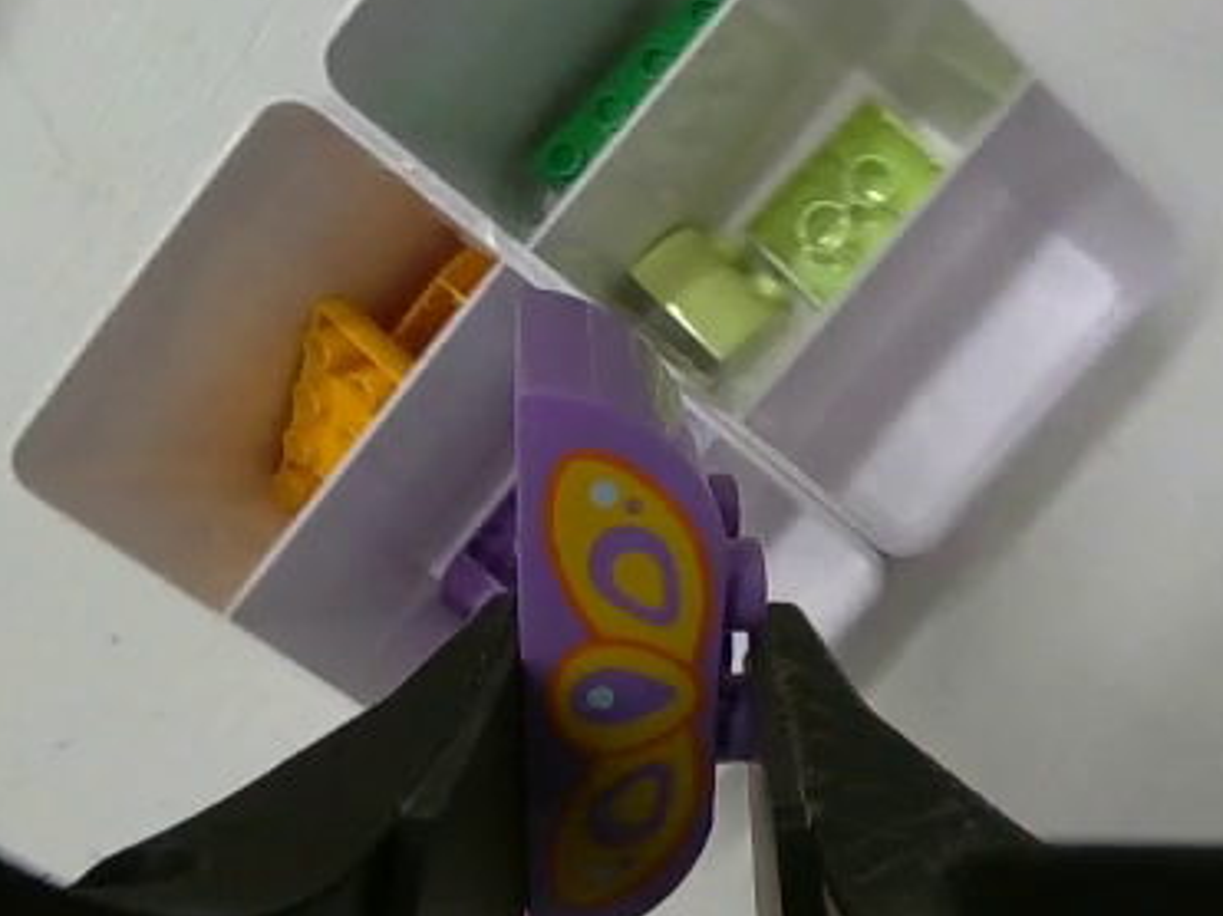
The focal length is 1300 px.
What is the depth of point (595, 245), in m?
0.280
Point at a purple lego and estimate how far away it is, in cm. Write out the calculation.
Pixel: (641, 574)
Endpoints: (632, 330), (652, 903)
Span in the image = sqrt((652 - 632)^2 + (903 - 330)^2) = 573 px
Actual span ≈ 6.0 cm
Depth = focal length * actual span / span in the image = 1300 * 6.0 / 573 = 13.6 cm
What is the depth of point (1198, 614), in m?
0.340
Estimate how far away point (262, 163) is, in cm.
24.5
